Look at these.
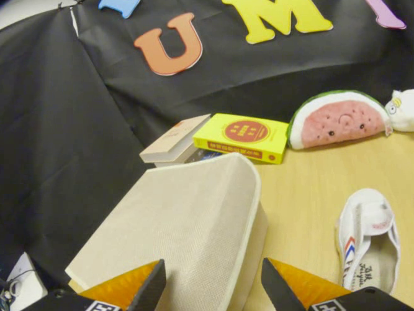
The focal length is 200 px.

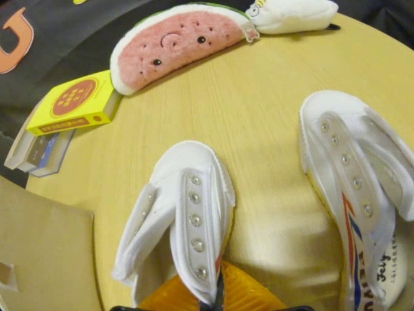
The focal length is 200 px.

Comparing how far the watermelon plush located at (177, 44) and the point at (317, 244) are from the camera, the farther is the watermelon plush located at (177, 44).
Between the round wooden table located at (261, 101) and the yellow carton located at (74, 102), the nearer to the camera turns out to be the round wooden table.
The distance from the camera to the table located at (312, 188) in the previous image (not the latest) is 0.382 meters.
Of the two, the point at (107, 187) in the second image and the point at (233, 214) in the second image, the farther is the point at (107, 187) in the second image.
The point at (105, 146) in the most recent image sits 0.341 meters from the camera.
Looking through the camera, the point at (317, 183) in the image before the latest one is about 0.386 meters away.
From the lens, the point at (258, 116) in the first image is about 0.799 meters away.
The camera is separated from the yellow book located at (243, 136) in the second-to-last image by 0.553 meters.
